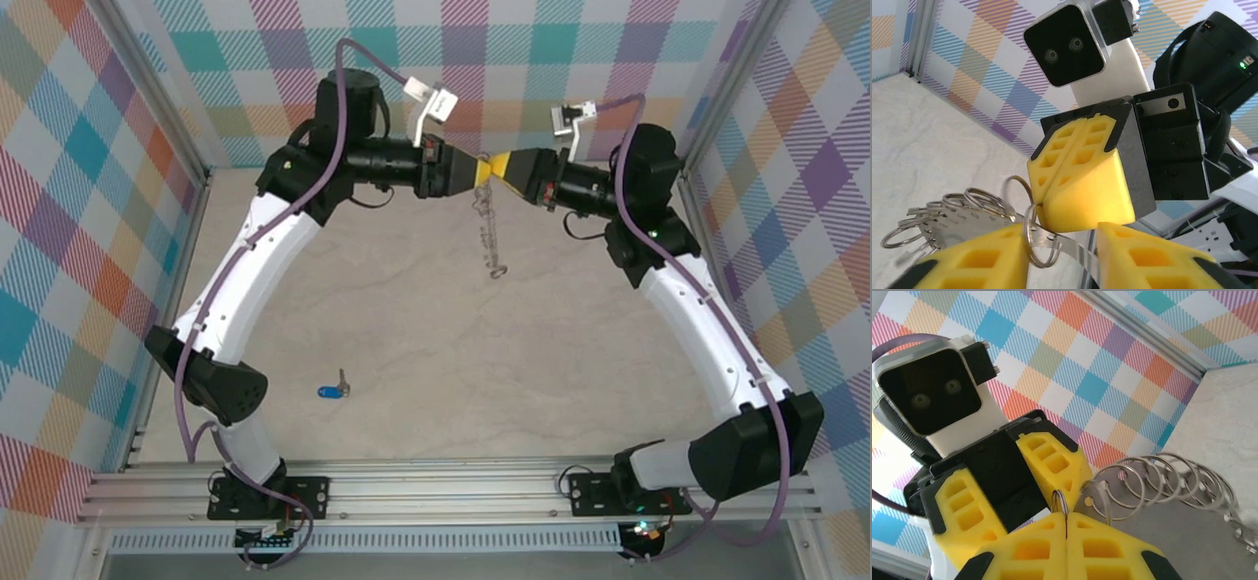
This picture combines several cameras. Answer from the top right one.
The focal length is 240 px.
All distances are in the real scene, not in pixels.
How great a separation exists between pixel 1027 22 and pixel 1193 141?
1.902 feet

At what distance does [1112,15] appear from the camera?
0.425 feet

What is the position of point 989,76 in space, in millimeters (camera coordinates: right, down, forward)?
(-218, -206, 708)

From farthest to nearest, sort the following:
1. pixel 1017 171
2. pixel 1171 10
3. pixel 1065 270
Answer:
pixel 1017 171 → pixel 1065 270 → pixel 1171 10

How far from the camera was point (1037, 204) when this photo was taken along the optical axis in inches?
3.72

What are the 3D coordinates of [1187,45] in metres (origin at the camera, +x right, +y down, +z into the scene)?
(0.099, -0.080, 0.186)

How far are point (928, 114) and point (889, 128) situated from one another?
0.11 metres

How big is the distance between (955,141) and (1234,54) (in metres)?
0.62

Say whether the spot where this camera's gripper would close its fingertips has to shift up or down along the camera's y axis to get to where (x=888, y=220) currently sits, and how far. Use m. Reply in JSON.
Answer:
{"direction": "down", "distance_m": 0.105}

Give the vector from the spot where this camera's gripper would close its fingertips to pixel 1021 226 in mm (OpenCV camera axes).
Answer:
(-15, -6, -8)

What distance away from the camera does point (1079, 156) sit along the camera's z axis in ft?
0.35

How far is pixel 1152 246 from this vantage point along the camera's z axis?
71mm

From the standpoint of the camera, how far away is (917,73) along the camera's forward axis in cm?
73.5

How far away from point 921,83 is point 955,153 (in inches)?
11.68

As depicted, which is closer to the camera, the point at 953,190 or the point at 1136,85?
the point at 1136,85

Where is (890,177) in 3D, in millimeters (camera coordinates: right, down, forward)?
(-354, 67, 486)

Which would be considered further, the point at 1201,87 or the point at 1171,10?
the point at 1171,10

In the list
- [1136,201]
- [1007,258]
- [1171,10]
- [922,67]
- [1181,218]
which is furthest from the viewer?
[1181,218]

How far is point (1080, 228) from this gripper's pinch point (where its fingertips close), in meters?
0.008

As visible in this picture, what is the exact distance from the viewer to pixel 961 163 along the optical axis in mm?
601

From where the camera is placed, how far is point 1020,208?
60.9cm

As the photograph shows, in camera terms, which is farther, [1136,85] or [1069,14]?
[1136,85]

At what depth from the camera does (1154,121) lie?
0.15m

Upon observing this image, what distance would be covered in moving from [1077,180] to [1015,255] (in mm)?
37

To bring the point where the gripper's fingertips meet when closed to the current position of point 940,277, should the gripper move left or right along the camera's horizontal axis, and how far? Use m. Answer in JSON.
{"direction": "left", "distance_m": 0.030}

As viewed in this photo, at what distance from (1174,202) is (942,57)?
2.850 feet

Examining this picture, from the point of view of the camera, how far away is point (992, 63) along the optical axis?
0.68 meters
